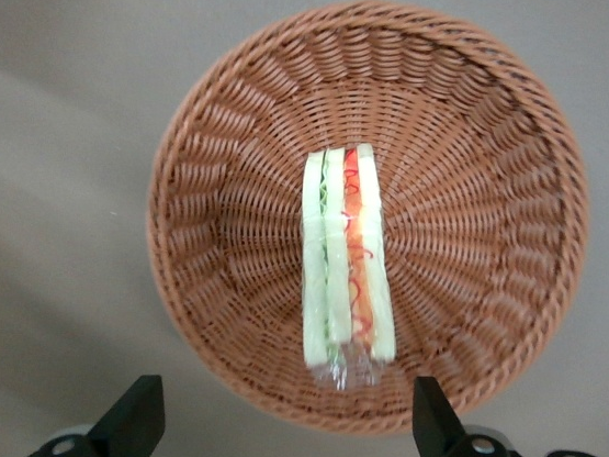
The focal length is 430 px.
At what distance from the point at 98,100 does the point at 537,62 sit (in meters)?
0.331

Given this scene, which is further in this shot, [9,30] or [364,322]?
[9,30]

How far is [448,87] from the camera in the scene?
0.956 ft

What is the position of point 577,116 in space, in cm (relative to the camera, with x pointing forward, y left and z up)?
(30.6, -20.1, 8.2)

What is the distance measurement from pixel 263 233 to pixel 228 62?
12.5 centimetres

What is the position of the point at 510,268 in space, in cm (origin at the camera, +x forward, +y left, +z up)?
(30.8, -15.4, -3.0)

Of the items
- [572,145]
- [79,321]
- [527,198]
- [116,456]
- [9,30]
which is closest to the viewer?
[116,456]

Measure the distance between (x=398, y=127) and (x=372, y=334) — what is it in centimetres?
15.6

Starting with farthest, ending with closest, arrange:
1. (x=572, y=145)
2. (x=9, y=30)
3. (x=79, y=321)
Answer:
(x=79, y=321)
(x=9, y=30)
(x=572, y=145)

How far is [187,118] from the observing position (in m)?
0.284

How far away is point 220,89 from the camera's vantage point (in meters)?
0.280

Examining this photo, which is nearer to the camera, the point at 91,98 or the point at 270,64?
the point at 270,64

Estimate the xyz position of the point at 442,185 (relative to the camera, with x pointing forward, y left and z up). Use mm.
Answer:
(309, -101, 32)

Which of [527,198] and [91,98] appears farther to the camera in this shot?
[91,98]

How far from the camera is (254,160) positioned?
1.069 ft

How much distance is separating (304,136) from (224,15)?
10.6 centimetres

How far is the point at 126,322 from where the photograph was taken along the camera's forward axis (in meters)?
0.372

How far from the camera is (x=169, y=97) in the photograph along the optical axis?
1.100ft

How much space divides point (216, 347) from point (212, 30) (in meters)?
0.235

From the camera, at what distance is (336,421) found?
307 millimetres

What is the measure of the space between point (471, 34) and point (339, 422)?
27.3cm

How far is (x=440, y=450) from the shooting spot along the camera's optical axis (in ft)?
0.363

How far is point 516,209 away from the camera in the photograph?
0.303m
